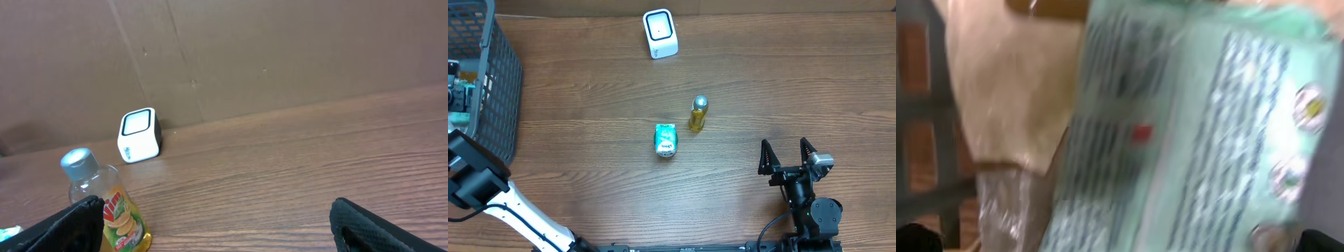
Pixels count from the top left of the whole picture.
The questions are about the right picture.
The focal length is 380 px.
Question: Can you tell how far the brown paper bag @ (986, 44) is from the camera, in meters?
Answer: 0.122 meters.

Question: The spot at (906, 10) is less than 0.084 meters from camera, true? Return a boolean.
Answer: False

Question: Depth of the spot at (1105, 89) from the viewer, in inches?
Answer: 4.0 inches.

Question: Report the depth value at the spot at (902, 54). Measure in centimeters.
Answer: 12.6 centimeters.

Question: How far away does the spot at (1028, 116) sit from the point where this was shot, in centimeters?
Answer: 12.0 centimeters.

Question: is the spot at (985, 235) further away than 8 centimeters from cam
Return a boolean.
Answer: True

